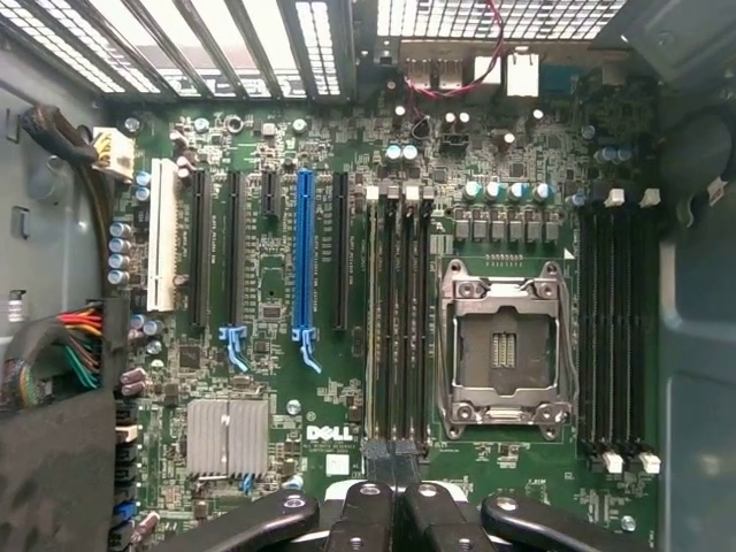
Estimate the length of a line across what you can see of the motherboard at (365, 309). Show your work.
Physical size ≈ 30.7 cm
Edges: (131, 309), (656, 309)
Size in pixels = 656 - 131 = 525 px
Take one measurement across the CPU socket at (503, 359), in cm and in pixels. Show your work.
Physical size ≈ 8.4 cm
Edges: (503, 424), (505, 277)
Size in pixels = √((505 - 503)² + (424 - 277)²) = 147 px
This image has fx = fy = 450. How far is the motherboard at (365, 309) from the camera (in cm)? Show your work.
Depth = focal length × physical size / size in pixels = 450 × 30.7 / 525 = 26.3 cm
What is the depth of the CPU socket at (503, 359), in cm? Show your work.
Depth = focal length × physical size / size in pixels = 450 × 8.4 / 147 = 25.7 cm
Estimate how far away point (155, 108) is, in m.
0.27
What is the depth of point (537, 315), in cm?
26.1
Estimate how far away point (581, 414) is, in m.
0.26
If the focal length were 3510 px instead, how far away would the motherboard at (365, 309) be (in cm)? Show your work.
Depth = focal length × physical size / size in pixels = 3510 × 30.7 / 525 = 205.3 cm
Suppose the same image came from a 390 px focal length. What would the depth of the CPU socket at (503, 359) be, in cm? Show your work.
Depth = focal length × physical size / size in pixels = 390 × 8.4 / 147 = 22.3 cm
